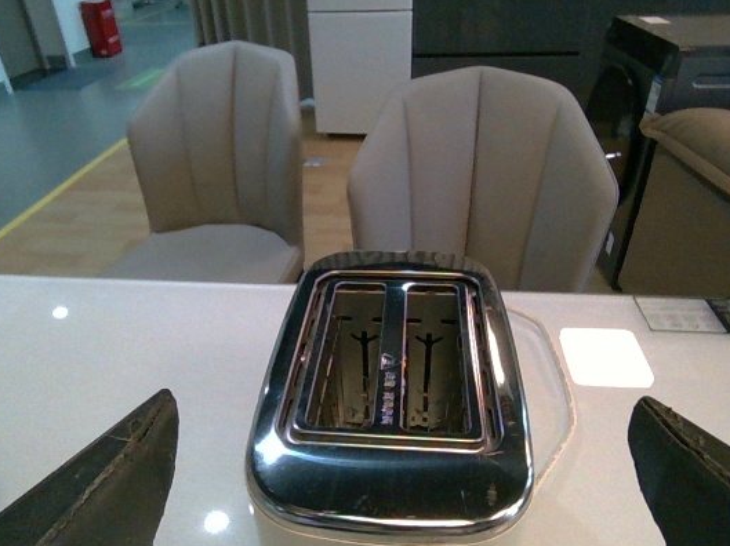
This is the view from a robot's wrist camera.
What distance is the spot at (549, 102) from the camera at (cm)?
=> The depth is 102.5 cm.
What distance is the spot at (323, 530) from the camera at (cm)?
=> The depth is 25.6 cm.
What distance is the spot at (672, 440) from the camera at (cm)?
=> The depth is 8.7 cm.
What distance is the spot at (722, 175) from the camera at (cm)?
=> The depth is 135.2 cm.
What distance is the spot at (523, 462) from the camera at (cm)?
=> The depth is 27.6 cm.
What distance is the spot at (389, 177) from the camera at (cm)?
=> The depth is 105.5 cm.
how far apart the spot at (389, 177) and the spot at (672, 440)
Answer in cm.
=> Roughly 99.1 cm in a straight line.
Depth of the spot at (718, 181) from the viewer (cm)?
=> Approximately 136.3 cm.
